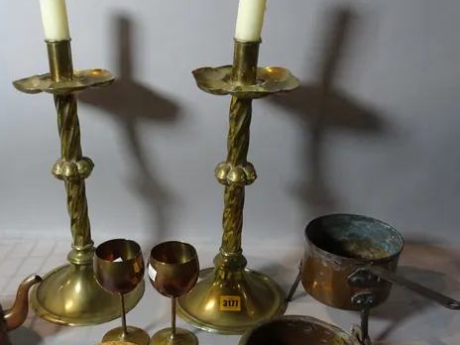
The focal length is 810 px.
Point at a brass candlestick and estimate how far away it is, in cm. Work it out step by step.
Pixel: (229, 274)
Edge pixels: (227, 333), (245, 42)
Apparent size = sqrt((245 - 227)**2 + (333 - 42)**2) = 292 px
Actual size ~ 44.5 cm
Distance from the camera = focal length * actual size / apparent size = 810 * 44.5 / 292 = 123.4 cm
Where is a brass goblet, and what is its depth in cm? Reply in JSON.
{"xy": [173, 286], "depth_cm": 110.7}
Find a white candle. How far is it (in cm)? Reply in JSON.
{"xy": [252, 3], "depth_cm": 108.0}
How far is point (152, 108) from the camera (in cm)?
137.5
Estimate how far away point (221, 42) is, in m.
1.30
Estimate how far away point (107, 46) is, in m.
1.32
